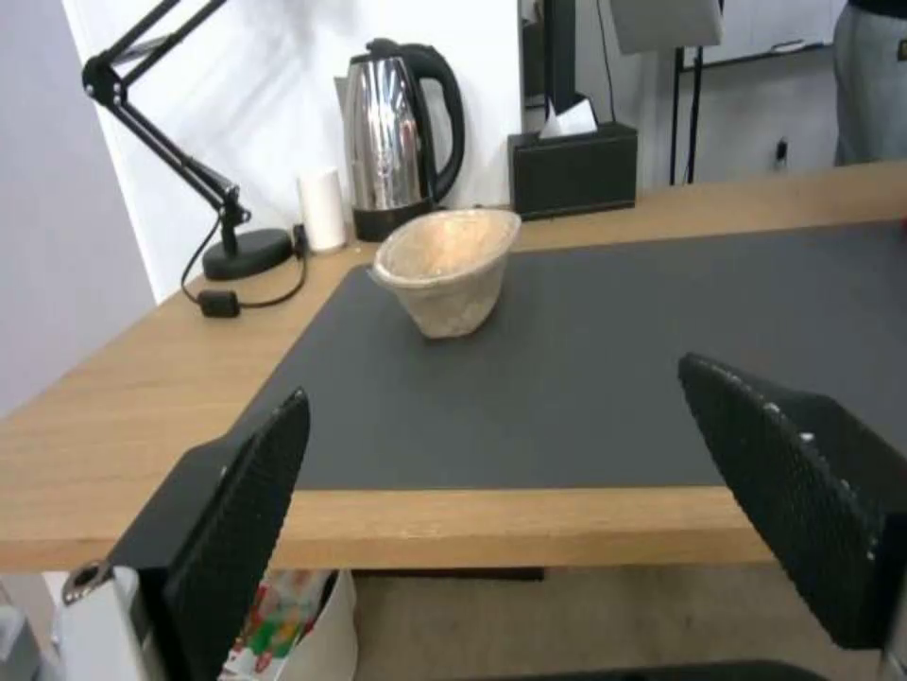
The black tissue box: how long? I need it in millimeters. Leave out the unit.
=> 205
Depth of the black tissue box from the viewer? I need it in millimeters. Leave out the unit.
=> 752
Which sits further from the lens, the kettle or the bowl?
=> kettle
